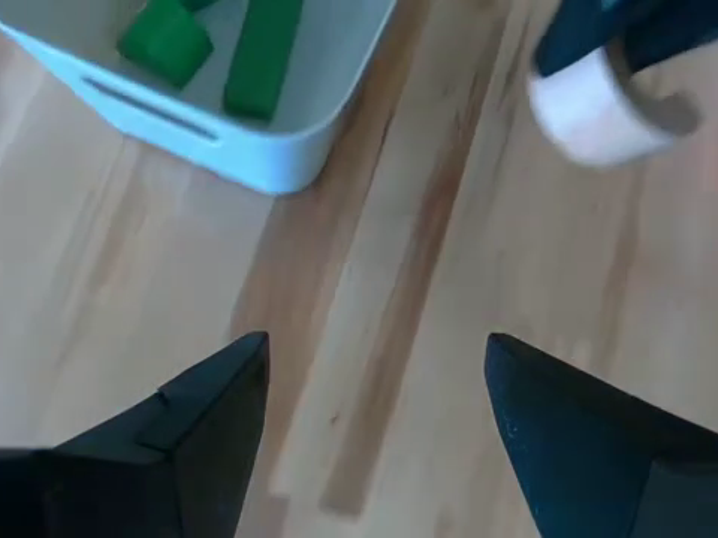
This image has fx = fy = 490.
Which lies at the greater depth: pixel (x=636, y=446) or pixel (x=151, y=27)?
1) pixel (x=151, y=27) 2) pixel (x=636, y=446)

1

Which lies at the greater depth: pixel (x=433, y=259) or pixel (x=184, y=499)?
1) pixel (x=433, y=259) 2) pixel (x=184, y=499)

1

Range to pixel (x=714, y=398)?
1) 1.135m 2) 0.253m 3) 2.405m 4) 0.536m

2

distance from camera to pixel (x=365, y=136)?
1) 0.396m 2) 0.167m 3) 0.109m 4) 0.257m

4

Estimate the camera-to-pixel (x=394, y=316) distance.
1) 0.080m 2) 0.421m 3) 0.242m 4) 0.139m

3

